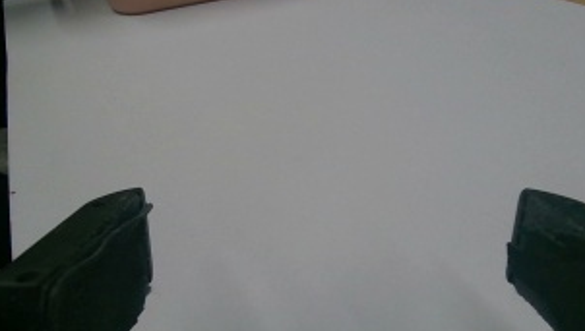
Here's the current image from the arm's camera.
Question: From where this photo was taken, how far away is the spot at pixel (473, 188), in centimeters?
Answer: 20.3 centimeters

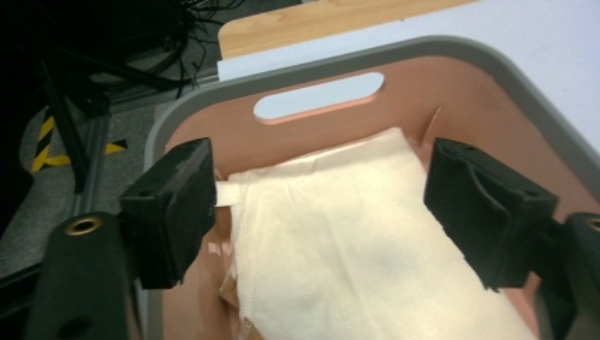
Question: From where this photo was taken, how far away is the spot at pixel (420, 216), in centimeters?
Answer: 21.2 centimeters

